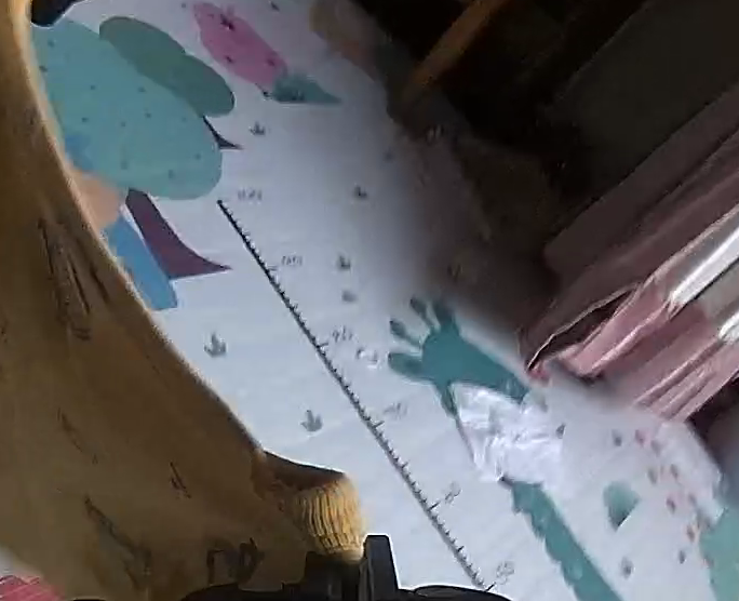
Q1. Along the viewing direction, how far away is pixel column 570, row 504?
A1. I'd estimate 90.8 centimetres.

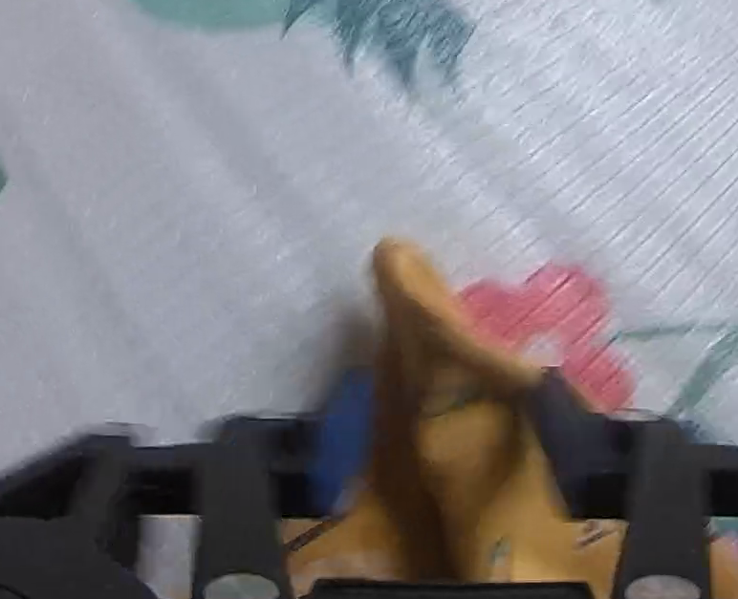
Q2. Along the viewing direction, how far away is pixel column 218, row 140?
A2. I'd estimate 20.9 centimetres.

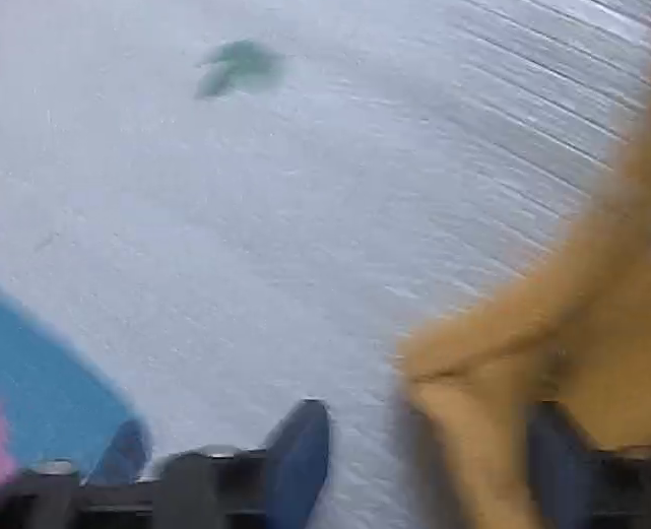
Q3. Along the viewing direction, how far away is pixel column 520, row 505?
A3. I'd estimate 14.7 centimetres.

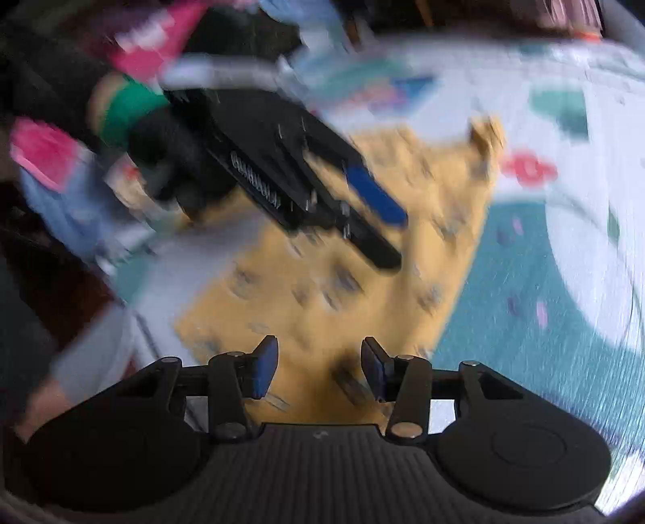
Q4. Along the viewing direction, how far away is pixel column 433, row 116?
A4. I'd estimate 35.5 centimetres.

